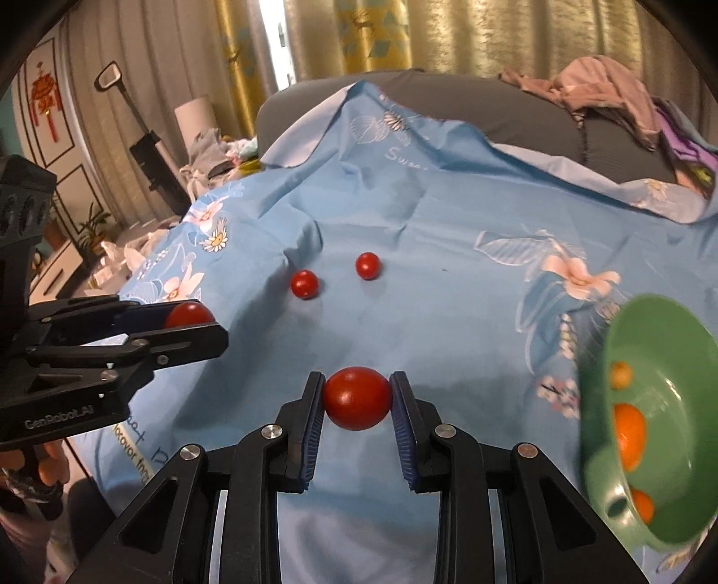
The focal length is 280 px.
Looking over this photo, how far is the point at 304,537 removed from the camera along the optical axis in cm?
11.3

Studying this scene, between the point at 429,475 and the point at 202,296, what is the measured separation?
314 millimetres

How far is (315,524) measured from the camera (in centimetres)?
11.9

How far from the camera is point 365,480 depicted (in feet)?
0.52

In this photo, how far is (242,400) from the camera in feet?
0.68

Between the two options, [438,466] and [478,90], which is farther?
[478,90]

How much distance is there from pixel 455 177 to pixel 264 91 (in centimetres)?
85.4

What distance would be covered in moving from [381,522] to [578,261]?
13.00 inches

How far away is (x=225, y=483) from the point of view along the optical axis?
0.06 m

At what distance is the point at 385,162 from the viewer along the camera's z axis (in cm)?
48.2

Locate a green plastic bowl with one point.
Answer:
[664,328]

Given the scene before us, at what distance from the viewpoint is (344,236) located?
31.5 cm

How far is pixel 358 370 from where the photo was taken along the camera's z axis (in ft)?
0.37

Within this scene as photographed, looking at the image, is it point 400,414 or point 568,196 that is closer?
point 400,414

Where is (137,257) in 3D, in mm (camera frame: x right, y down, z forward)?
(-544, -124, 513)

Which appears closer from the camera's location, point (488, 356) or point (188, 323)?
point (188, 323)

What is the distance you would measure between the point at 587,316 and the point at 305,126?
0.61 metres

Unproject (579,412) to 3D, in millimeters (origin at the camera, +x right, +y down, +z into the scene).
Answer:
(148, 69, 131)
